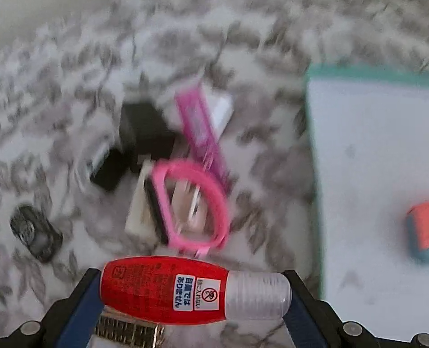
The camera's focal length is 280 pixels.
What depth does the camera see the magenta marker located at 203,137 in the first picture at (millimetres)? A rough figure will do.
about 195 mm

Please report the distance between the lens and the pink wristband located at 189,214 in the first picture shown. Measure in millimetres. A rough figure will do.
about 173 mm

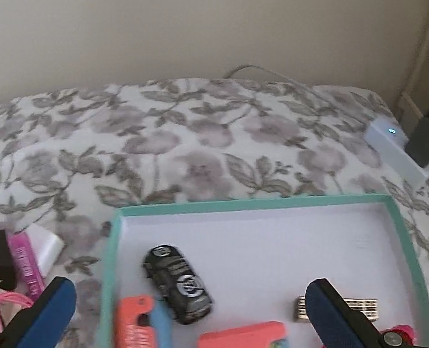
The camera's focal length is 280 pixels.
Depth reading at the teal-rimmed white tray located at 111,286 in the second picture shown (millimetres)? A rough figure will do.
about 208 mm

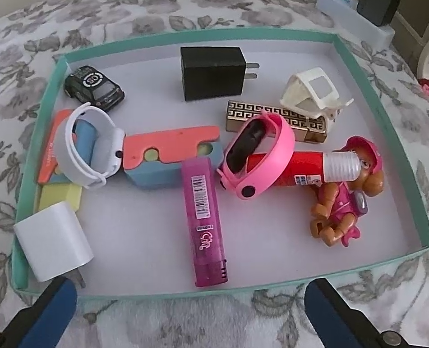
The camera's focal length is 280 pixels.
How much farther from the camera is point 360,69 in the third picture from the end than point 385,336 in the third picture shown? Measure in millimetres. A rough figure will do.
139 mm

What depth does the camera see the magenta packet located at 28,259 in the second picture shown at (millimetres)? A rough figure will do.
about 197 mm

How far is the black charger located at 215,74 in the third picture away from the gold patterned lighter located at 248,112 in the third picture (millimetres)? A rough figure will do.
about 42 mm

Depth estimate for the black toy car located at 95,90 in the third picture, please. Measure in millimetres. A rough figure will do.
about 214 mm

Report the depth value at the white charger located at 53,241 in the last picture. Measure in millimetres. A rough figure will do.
about 147 mm

